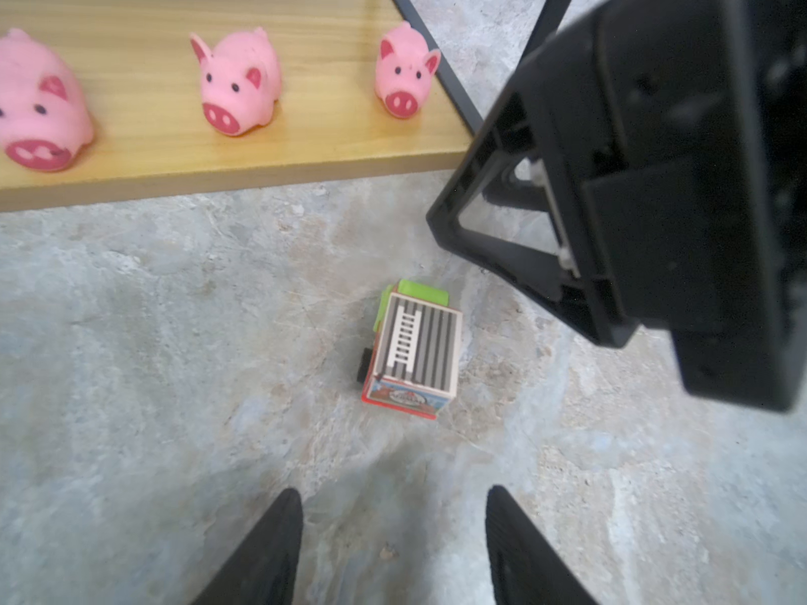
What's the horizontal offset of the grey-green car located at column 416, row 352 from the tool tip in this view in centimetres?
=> 0.8 cm right.
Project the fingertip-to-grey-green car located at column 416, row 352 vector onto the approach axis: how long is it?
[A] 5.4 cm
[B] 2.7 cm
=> B
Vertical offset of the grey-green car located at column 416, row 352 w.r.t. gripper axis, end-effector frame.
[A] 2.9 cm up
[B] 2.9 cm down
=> A
